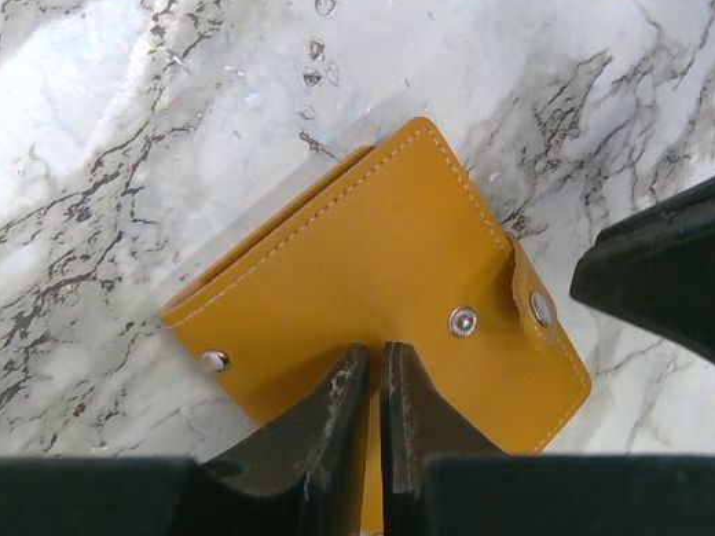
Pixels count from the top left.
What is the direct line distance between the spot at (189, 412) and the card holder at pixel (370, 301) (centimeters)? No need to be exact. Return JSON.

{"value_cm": 5}

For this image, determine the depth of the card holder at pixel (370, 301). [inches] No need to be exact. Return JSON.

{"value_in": 6}

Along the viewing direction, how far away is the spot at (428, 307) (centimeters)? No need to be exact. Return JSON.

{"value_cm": 16}

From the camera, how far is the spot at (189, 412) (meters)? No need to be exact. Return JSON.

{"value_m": 0.15}

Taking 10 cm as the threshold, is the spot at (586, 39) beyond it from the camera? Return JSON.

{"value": true}

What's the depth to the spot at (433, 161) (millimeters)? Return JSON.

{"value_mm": 152}

